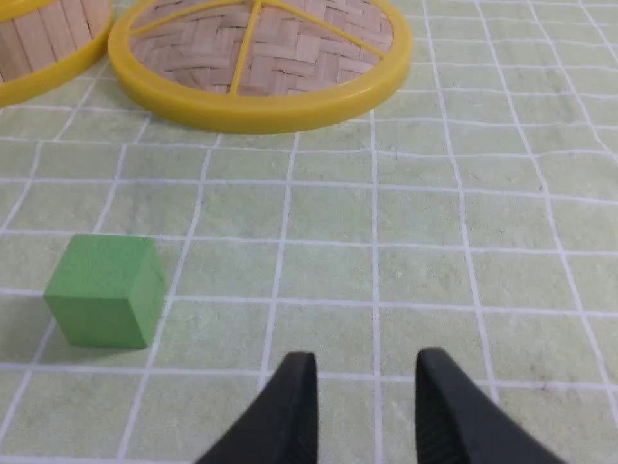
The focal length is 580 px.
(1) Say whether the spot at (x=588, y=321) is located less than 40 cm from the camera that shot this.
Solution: yes
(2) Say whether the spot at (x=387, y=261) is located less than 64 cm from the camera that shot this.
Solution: yes
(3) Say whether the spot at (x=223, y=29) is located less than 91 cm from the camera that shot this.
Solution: yes
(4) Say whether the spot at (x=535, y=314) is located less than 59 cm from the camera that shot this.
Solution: yes
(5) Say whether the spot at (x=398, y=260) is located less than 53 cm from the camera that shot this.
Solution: yes
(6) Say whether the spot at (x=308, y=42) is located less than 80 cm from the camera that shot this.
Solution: yes
